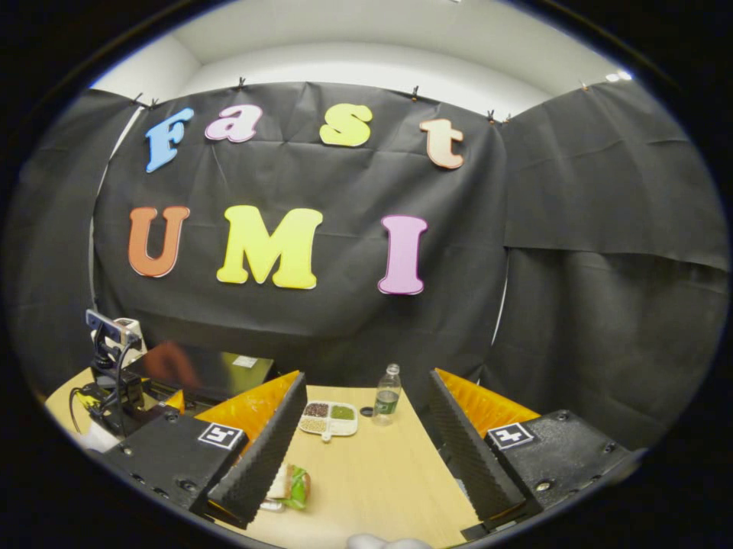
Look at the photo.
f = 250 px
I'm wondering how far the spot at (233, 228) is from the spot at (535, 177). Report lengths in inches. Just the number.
44.0
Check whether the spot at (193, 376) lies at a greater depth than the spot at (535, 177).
no
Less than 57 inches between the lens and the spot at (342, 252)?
yes
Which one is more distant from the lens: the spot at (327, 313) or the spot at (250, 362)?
spot at (327, 313)
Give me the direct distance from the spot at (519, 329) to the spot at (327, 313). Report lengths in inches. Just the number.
27.4
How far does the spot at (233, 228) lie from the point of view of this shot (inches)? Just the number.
28.4
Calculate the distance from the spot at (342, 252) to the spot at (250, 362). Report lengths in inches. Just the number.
18.8
